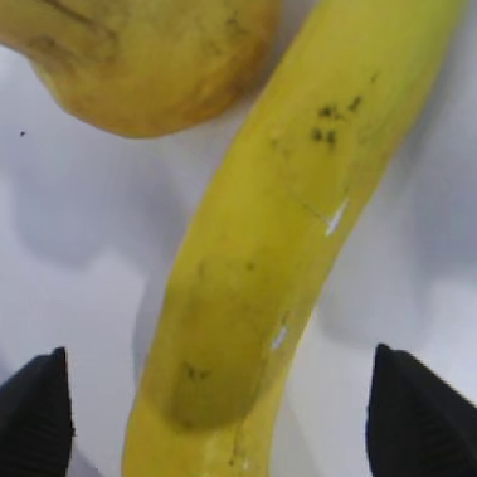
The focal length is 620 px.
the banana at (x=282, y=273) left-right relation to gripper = Right
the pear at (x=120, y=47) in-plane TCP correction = Left by 1.9 centimetres; up by 6.1 centimetres
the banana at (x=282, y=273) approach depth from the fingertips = 2.2 centimetres
